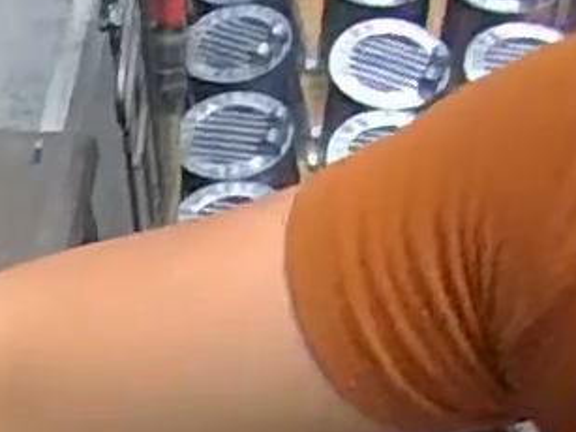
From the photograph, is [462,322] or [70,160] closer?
[462,322]

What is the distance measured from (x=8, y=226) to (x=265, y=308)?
301mm

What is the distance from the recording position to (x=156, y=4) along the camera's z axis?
65.8 centimetres

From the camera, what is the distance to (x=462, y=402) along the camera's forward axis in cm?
30.5

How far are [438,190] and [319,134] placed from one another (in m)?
0.643

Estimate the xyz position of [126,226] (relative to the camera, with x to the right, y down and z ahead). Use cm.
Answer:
(-9.2, 0.6, 66.3)

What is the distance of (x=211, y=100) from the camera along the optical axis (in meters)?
0.863

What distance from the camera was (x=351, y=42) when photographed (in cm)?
87.2

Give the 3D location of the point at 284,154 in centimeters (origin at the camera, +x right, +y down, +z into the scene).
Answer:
(-0.3, -4.2, 81.9)

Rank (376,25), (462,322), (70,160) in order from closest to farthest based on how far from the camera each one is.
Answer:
(462,322)
(70,160)
(376,25)

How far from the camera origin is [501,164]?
0.946 feet

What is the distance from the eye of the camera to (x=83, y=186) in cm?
61.9

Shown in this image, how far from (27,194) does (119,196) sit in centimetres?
6.2

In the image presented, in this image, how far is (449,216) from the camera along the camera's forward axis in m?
0.291

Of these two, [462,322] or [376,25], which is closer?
[462,322]

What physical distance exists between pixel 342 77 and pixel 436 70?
7.4 cm

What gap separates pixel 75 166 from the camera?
0.623 metres

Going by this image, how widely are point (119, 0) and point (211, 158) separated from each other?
0.862ft

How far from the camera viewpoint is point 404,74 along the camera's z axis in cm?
87.9

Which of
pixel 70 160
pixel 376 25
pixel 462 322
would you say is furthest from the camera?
pixel 376 25

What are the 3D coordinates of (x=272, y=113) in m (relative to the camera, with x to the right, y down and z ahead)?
(-0.011, -0.072, 0.834)

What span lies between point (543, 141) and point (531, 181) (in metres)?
0.012
